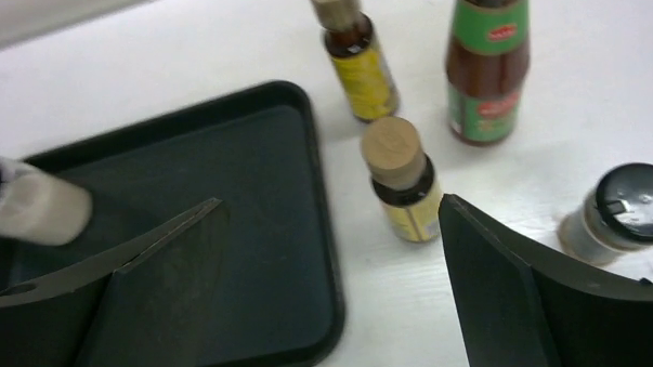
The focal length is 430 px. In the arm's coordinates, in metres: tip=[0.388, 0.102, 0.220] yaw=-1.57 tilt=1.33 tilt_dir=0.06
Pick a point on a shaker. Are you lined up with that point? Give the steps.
Shaker: pixel (621, 211)
Where the gripper would land if lowered vertically: (413, 286)
Offset right in the picture ≈ 0.117 m
Offset up in the picture ≈ 0.014 m
Picture right, in the arm's axes = (cos(yaw), sin(yaw)) = (cos(-1.57), sin(-1.57)) = (0.001, -1.000)
Picture up, in the arm's axes = (-sin(yaw), cos(yaw)) = (1.000, 0.001)
Move = offset right · picture right + offset up · picture up = 0.117 · (0.001, -1.000) + 0.014 · (1.000, 0.001) = (0.014, -0.117) m
Target = tip + move = (0.388, 0.102) + (0.014, -0.117) = (0.402, -0.015) m
Length of the move = √(0.014² + (-0.117)²) = 0.118 m
Lined up (within 0.02 m)? 0.118 ≥ 0.02, so no
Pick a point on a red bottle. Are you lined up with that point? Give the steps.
Red bottle: pixel (491, 29)
Where the gripper would land if lowered vertically: (413, 286)
Offset right in the picture ≈ 0.070 m
Offset up in the picture ≈ 0.101 m
Picture right, in the arm's axes = (cos(yaw), sin(yaw)) = (cos(-1.57), sin(-1.57)) = (0.001, -1.000)
Picture up, in the arm's axes = (-sin(yaw), cos(yaw)) = (1.000, 0.001)
Move = offset right · picture right + offset up · picture up = 0.070 · (0.001, -1.000) + 0.101 · (1.000, 0.001) = (0.101, -0.070) m
Target = tip + move = (0.388, 0.102) + (0.101, -0.070) = (0.489, 0.032) m
Length of the move = √(0.101² + (-0.070)²) = 0.123 m
Lined up (within 0.02 m)? 0.123 ≥ 0.02, so no
